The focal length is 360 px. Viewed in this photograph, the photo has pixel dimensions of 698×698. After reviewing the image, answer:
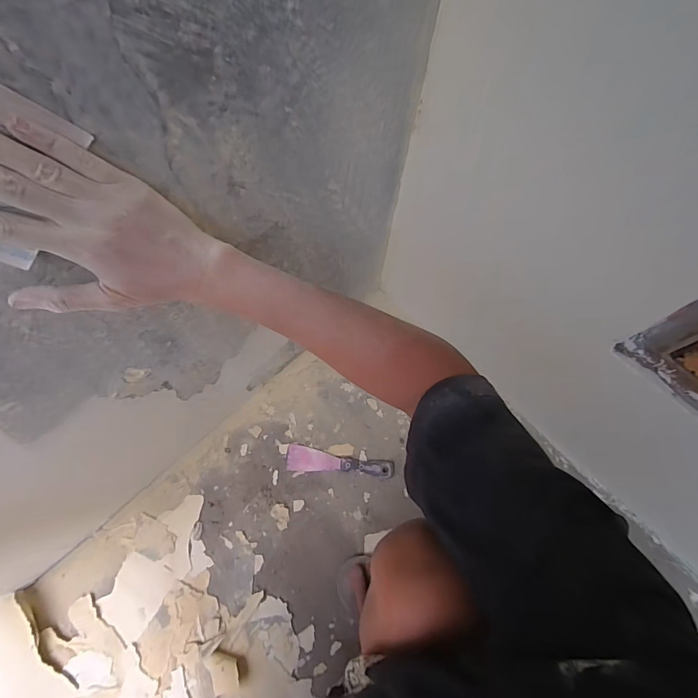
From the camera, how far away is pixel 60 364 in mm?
337

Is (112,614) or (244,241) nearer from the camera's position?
(244,241)

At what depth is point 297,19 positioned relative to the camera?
0.273m

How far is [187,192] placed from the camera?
1.011 ft

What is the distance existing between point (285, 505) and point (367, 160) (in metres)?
0.589

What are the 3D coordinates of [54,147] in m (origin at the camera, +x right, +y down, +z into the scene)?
(-0.175, -0.120, 0.214)

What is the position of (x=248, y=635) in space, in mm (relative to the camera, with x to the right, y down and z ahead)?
(-167, 477, 599)

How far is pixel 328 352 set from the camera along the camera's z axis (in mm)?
303

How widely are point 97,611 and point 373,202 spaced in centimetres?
81.9

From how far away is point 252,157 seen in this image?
0.333 meters

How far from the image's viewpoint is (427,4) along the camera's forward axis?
34.4cm

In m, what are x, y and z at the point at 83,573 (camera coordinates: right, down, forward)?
(-0.471, 0.399, 0.637)

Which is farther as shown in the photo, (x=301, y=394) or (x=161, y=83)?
(x=301, y=394)

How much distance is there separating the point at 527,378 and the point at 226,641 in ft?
2.335

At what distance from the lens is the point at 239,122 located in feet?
0.984

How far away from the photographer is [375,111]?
40.4cm

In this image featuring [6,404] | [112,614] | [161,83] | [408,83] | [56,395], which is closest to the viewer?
[161,83]

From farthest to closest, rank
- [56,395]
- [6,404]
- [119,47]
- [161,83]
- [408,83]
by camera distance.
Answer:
[408,83] > [56,395] > [6,404] > [161,83] > [119,47]

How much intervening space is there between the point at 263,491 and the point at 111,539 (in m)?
0.286

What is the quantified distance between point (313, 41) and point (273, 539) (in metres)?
0.700

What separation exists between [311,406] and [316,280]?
0.907 ft

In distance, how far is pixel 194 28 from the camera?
231 mm

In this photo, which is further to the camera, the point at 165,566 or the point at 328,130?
the point at 165,566
